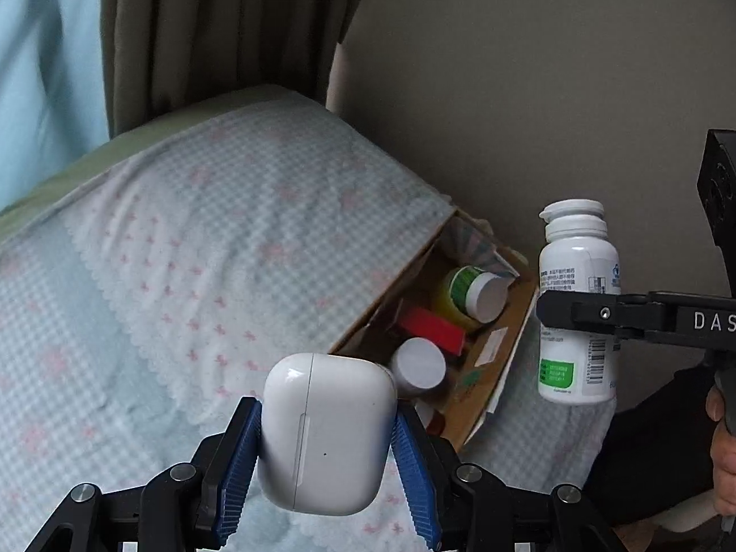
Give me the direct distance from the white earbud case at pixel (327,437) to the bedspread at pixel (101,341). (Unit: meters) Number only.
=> 0.411
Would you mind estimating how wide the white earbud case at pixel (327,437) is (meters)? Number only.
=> 0.040
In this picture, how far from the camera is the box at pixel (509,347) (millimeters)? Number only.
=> 396
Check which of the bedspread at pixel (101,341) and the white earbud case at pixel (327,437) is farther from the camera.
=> bedspread
